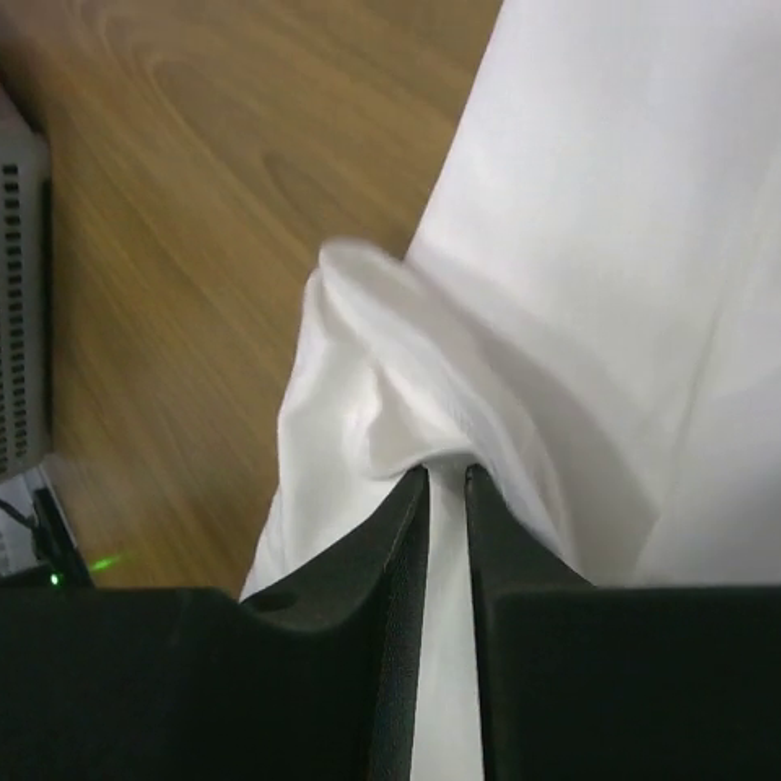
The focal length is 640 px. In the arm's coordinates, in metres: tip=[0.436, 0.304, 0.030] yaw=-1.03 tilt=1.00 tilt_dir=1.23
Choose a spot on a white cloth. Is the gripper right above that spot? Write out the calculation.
White cloth: at (685, 300)
Spot straight below the gripper: (446, 478)
Error right in the image ≈ 0.052 m
Error up in the image ≈ 0.041 m
Image right, in the arm's axes = (cos(yaw), sin(yaw)) = (cos(-1.03), sin(-1.03)) = (0.515, -0.857)
Image up, in the arm's axes = (-sin(yaw), cos(yaw)) = (0.857, 0.515)
Move = error right × image right + error up × image up = 0.052 × (0.515, -0.857) + 0.041 × (0.857, 0.515) = (0.062, -0.023) m
Goal = tip + move = (0.436, 0.304) + (0.062, -0.023) = (0.498, 0.281) m
Length of the move = √(0.062² + (-0.023)²) = 0.066 m
Lined up (within 0.02 m)? 0.066 ≥ 0.02, so no
